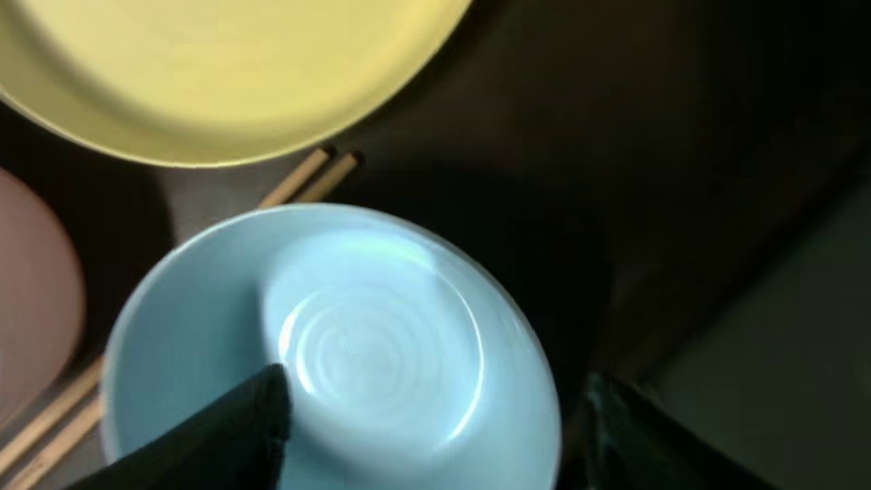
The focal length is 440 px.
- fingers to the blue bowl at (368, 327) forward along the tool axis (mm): 53
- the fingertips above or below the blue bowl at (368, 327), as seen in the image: below
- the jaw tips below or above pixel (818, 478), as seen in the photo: above
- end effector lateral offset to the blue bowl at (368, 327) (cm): left 2
